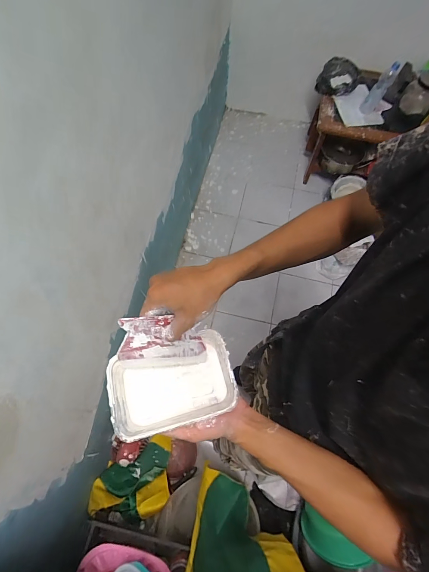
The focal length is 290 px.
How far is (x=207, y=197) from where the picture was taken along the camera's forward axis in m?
1.744

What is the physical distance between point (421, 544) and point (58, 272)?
0.643 metres

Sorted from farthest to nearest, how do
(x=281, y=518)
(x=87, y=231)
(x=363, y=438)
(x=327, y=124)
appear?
(x=327, y=124) > (x=281, y=518) > (x=87, y=231) > (x=363, y=438)

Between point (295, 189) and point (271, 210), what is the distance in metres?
0.250

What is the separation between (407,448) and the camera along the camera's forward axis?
10.24 inches

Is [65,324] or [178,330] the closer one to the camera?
[178,330]

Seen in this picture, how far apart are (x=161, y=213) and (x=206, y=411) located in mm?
903

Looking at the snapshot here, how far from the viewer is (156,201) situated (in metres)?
1.115

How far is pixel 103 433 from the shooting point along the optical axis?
1031 millimetres

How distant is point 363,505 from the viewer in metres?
0.348

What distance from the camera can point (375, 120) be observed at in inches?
60.46

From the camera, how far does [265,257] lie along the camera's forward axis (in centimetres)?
38.2

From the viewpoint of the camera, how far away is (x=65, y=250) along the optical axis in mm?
560

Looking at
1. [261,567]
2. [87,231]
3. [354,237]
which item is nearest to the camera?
[354,237]

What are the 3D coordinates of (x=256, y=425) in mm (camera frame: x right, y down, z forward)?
(61, 201, 416)

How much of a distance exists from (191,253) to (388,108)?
51.10 inches

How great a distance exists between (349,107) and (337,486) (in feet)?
5.825

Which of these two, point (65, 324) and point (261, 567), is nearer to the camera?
point (65, 324)

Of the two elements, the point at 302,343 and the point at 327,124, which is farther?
the point at 327,124

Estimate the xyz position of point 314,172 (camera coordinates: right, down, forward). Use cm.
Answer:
(60.6, -68.9, 175.4)

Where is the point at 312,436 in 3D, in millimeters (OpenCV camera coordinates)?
(146, 225, 432)

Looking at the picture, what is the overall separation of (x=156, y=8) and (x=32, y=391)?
45.01 inches

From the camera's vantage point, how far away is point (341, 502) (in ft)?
1.163
